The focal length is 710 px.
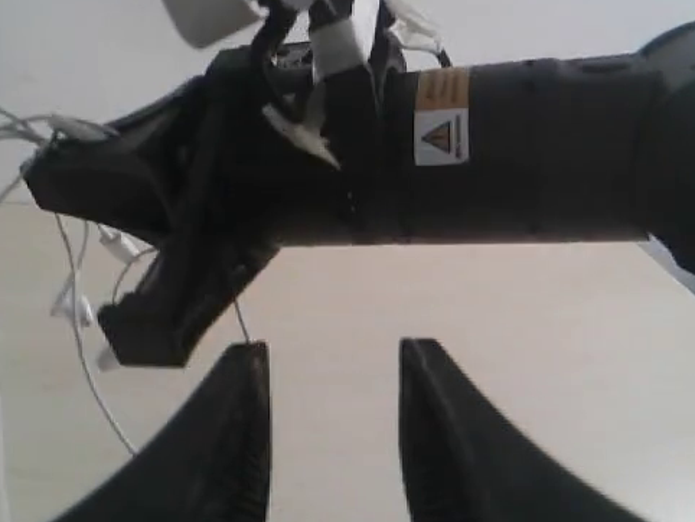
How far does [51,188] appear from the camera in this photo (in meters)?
0.258

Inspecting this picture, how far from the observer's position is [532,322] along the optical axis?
800mm

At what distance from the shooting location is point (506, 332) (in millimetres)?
765

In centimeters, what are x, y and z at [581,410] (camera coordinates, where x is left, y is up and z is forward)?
(-22.4, -14.2, 70.6)

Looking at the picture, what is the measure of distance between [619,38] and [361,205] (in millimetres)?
701

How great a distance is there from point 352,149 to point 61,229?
0.452 metres

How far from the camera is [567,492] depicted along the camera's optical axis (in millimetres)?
76

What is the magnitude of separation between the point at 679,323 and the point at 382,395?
0.502 meters

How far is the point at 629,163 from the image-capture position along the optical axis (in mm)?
228

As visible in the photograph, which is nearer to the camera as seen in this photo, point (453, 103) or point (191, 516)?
point (191, 516)

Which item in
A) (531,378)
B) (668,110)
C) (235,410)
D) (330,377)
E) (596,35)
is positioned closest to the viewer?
(235,410)

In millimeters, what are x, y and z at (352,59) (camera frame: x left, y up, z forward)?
(-2, 65, 224)

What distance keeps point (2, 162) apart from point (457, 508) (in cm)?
62.4

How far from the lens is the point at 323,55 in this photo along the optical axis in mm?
225

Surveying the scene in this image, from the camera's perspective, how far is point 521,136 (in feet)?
0.771

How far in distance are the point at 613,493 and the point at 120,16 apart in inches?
22.50

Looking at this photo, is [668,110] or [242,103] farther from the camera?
[242,103]

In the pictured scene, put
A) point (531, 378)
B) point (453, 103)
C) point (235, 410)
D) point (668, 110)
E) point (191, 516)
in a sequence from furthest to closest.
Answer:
point (531, 378), point (453, 103), point (668, 110), point (235, 410), point (191, 516)

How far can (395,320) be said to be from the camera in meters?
0.711

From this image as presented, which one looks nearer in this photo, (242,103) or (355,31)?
(355,31)

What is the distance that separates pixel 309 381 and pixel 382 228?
36.4 cm

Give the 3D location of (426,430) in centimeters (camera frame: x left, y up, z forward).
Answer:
(-1.0, -2.3, 9.8)

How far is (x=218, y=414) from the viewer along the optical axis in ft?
0.301
